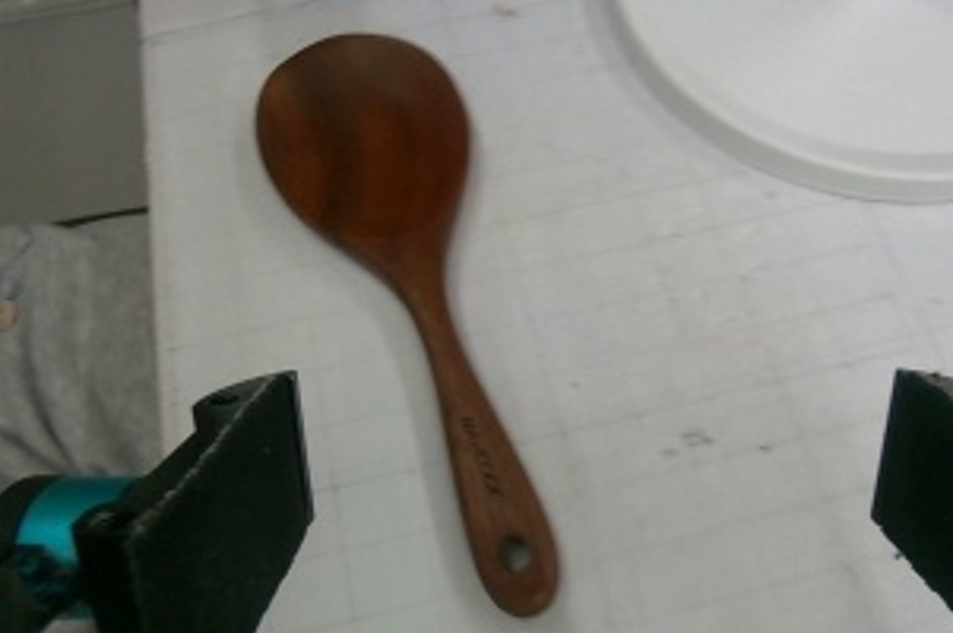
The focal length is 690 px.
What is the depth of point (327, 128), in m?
0.240
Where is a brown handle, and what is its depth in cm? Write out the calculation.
Location: (508, 530)
Endpoints: (449, 313), (531, 613)
Apparent size = sqrt((531 - 449)^2 + (613 - 313)^2) = 311 px
Physical size ≈ 9.2 cm
Depth = focal length * physical size / apparent size = 690 * 9.2 / 311 = 20.4 cm
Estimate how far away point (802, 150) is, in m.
0.235
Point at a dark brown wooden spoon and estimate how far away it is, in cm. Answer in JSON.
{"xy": [362, 118], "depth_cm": 24.1}
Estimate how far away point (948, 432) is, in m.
0.087
